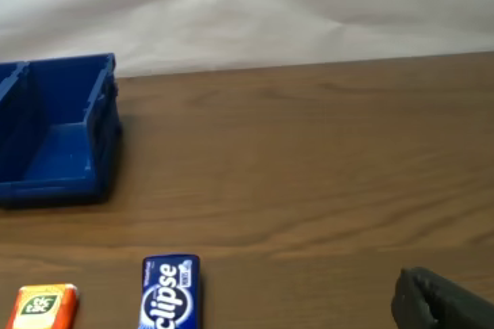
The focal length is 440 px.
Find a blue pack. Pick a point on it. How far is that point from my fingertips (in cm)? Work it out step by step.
Where the fingertips would meet: pixel (194, 267), depth ≈ 9.9 cm
Blue pack: pixel (169, 322), depth ≈ 25.8 cm
Ahead = object depth - fingertip depth = 25.8 - 9.9 = 15.9 cm
Right of the fingertips ≈ -1.4 cm
Down from the fingertips ≈ 8.1 cm
Straight-line distance = √(ahead² + right² + down²) = √(15.9² + (-1.4)² + 8.1²) = 17.9 cm
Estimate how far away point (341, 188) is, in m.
0.383
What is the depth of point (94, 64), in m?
0.473
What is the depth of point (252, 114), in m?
0.508
